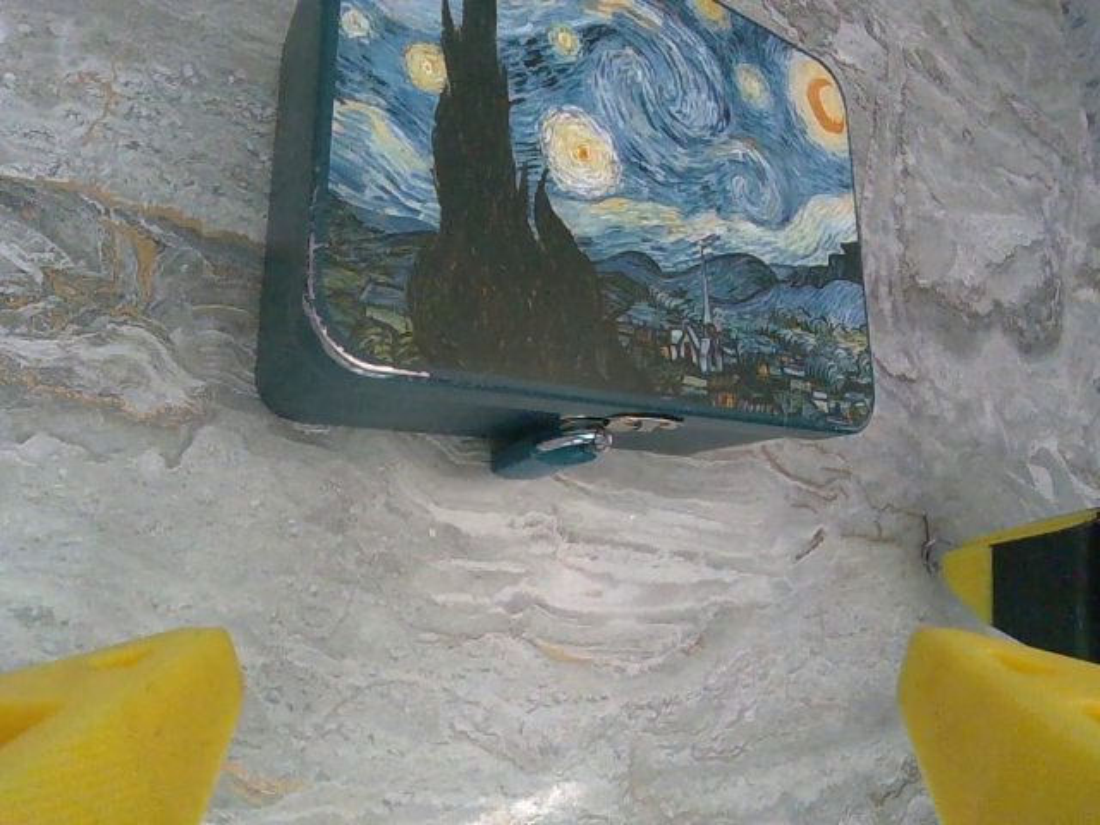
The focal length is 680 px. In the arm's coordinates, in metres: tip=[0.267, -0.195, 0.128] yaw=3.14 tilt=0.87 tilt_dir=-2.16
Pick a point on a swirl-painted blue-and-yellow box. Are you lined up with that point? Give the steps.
Swirl-painted blue-and-yellow box: at (556, 210)
Where the gripper would land, going straight down: (342, 624)
Error right in the image: about 0.020 m
Error up in the image: about 0.095 m
Image right, in the arm's axes = (cos(yaw), sin(yaw)) = (cos(3.14), sin(3.14)) = (-1.000, 0.002)
Image up, in the arm's axes = (-sin(yaw), cos(yaw)) = (-0.002, -1.000)
Move = error right * image right + error up * image up = 0.020 * (-1.000, 0.002) + 0.095 * (-0.002, -1.000) = (-0.020, -0.095) m
New position = tip + move = (0.267, -0.195) + (-0.020, -0.095) = (0.247, -0.290) m
Length of the move = sqrt((-0.020)^2 + (-0.095)^2) = 0.097 m
Lined up (within 0.02 m)? 0.097 >= 0.02, so no
